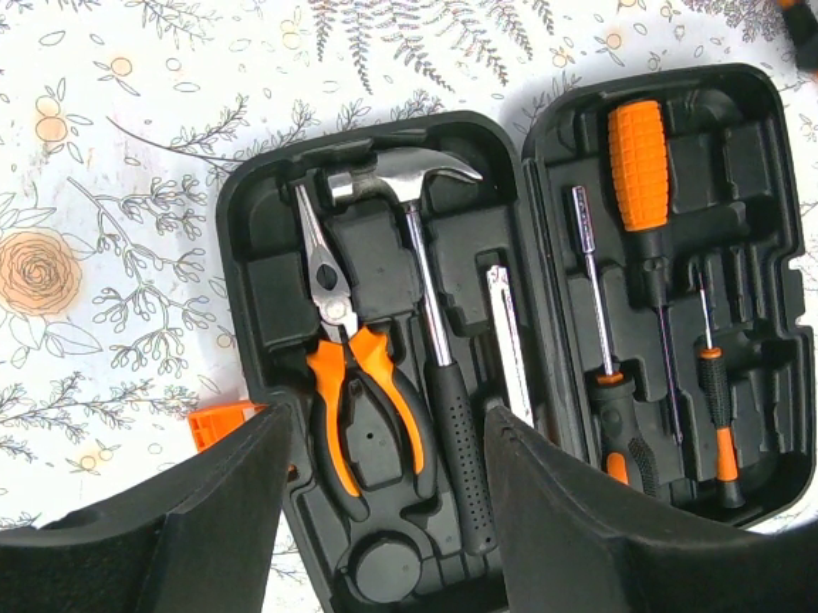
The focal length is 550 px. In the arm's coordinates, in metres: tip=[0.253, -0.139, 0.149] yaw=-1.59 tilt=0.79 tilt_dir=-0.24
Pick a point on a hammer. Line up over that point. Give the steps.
Hammer: at (398, 173)
Where the gripper would land: (337, 361)
Error right in the picture ≈ 0.028 m
Error up in the picture ≈ 0.087 m
Picture right, in the arm's axes = (cos(yaw), sin(yaw)) = (cos(-1.59), sin(-1.59)) = (-0.019, -1.000)
Picture up, in the arm's axes = (-sin(yaw), cos(yaw)) = (1.000, -0.019)
Move = error right × picture right + error up × picture up = 0.028 × (-0.019, -1.000) + 0.087 × (1.000, -0.019) = (0.086, -0.030) m
New position = tip + move = (0.253, -0.139) + (0.086, -0.030) = (0.339, -0.169) m
Length of the move = √(0.086² + (-0.030)²) = 0.091 m
Lined up before the move (within 0.02 m)? 0.091 ≥ 0.02, so no
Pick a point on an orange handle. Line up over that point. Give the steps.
Orange handle: at (638, 128)
Where the gripper would land: (337, 361)
Error right in the picture ≈ 0.148 m
Error up in the picture ≈ 0.113 m
Picture right, in the arm's axes = (cos(yaw), sin(yaw)) = (cos(-1.59), sin(-1.59)) = (-0.019, -1.000)
Picture up, in the arm's axes = (-sin(yaw), cos(yaw)) = (1.000, -0.019)
Move = error right × picture right + error up × picture up = 0.148 × (-0.019, -1.000) + 0.113 × (1.000, -0.019) = (0.110, -0.150) m
New position = tip + move = (0.253, -0.139) + (0.110, -0.150) = (0.363, -0.289) m
Length of the move = √(0.110² + (-0.150)²) = 0.186 m
Lined up before the move (within 0.02 m)? 0.186 ≥ 0.02, so no
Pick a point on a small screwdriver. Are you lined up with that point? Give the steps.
Small screwdriver: at (713, 372)
Where the gripper would land: (337, 361)
Error right in the picture ≈ 0.207 m
Error up in the picture ≈ -0.012 m
Picture right, in the arm's axes = (cos(yaw), sin(yaw)) = (cos(-1.59), sin(-1.59)) = (-0.019, -1.000)
Picture up, in the arm's axes = (-sin(yaw), cos(yaw)) = (1.000, -0.019)
Move = error right × picture right + error up × picture up = 0.207 × (-0.019, -1.000) + (-0.012) × (1.000, -0.019) = (-0.016, -0.207) m
New position = tip + move = (0.253, -0.139) + (-0.016, -0.207) = (0.237, -0.346) m
Length of the move = √((-0.016)² + (-0.207)²) = 0.208 m
Lined up (within 0.02 m)? 0.208 ≥ 0.02, so no
